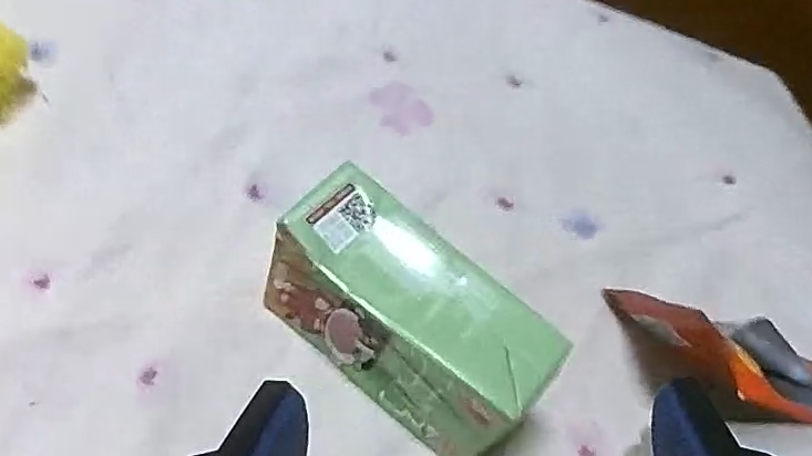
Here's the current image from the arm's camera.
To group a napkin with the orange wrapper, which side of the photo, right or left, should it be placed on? Right
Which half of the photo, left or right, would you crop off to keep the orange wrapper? Left
